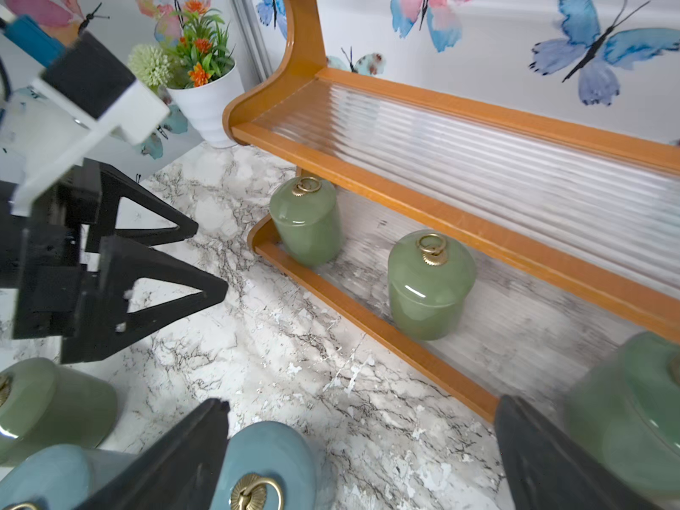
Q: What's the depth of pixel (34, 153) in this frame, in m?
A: 0.154 m
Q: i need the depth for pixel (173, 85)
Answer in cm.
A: 49.2 cm
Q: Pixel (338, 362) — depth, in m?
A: 0.300 m
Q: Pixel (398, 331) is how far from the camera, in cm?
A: 28.7 cm
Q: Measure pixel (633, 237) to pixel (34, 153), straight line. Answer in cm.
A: 33.2 cm
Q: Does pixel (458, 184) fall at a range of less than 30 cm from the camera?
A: yes
